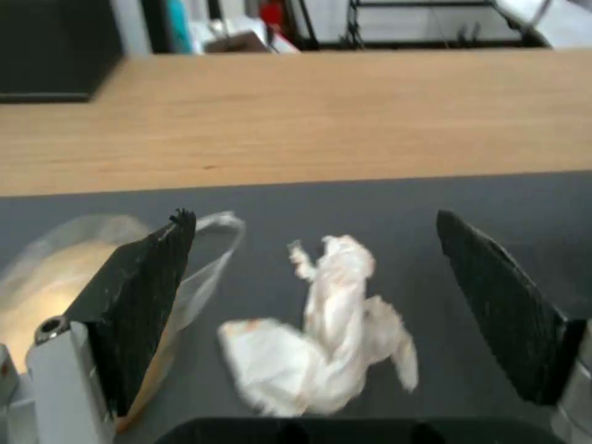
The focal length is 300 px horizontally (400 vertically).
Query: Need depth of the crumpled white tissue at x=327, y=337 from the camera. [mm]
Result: 155
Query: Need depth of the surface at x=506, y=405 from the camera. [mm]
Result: 160
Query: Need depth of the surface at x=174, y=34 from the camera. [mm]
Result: 611
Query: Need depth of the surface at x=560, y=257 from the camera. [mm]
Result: 221
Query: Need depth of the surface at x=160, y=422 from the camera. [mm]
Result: 154
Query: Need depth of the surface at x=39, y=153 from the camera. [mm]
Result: 296
